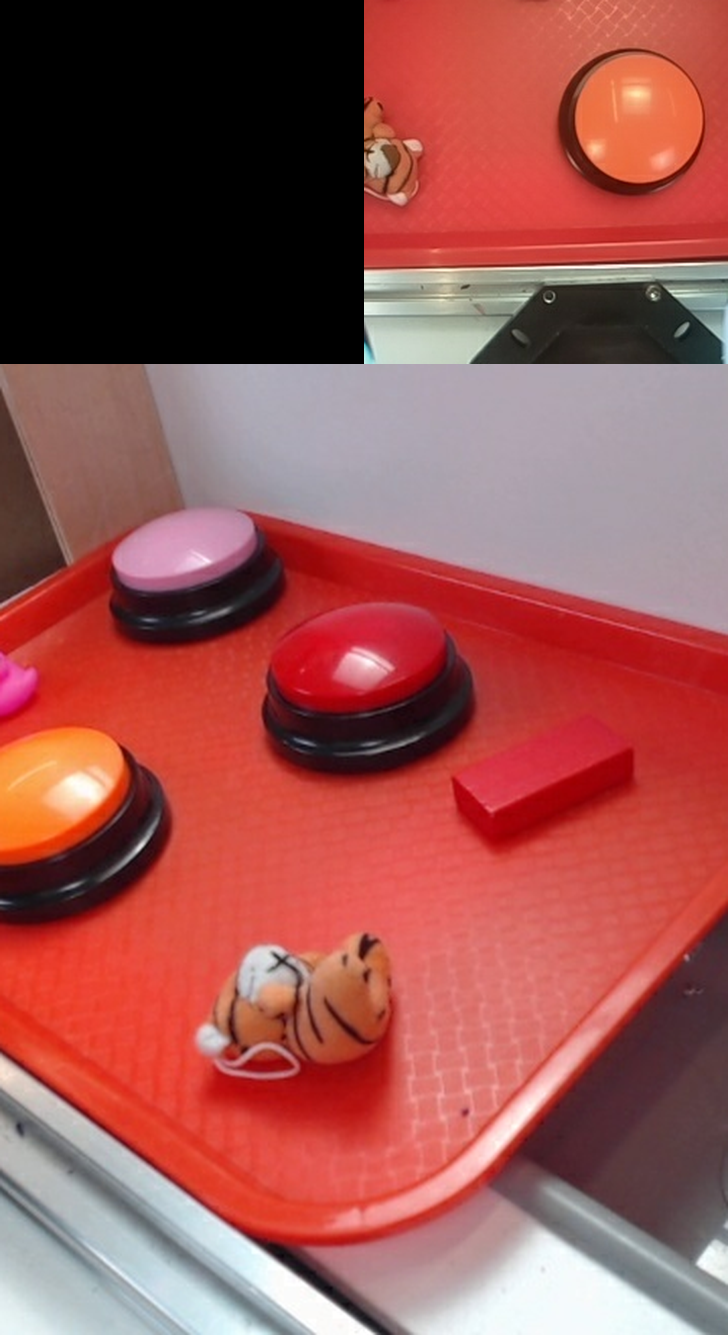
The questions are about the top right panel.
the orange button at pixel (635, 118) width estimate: 7.8 centimeters
